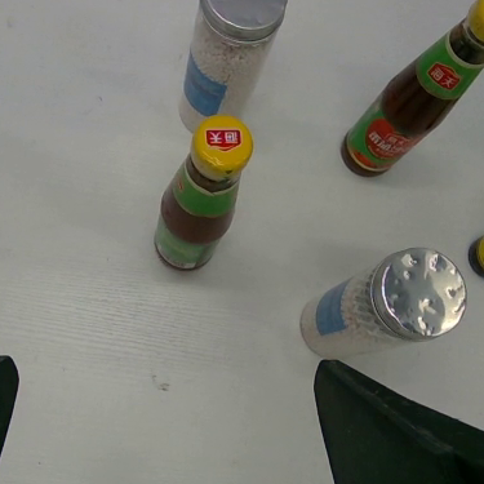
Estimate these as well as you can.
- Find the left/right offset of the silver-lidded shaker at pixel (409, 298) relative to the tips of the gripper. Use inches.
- Right: 5.5 inches
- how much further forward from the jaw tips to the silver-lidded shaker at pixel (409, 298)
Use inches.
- 4.6 inches
